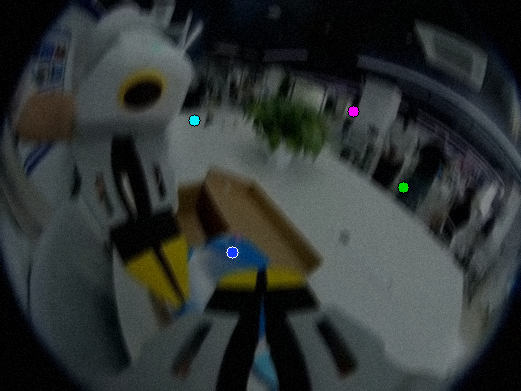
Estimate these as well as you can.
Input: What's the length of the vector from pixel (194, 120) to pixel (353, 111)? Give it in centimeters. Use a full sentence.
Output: The direct distance between pixel (194, 120) and pixel (353, 111) works out to 540.7cm.
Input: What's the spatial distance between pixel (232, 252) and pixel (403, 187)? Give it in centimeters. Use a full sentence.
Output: As the crow flies, pixel (232, 252) to pixel (403, 187) is 288.3cm.
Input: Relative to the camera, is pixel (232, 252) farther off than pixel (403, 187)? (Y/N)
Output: N
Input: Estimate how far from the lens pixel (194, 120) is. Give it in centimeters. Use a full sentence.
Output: Pixel (194, 120) is at a depth of 120.5cm.
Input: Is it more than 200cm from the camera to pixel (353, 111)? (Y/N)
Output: Y
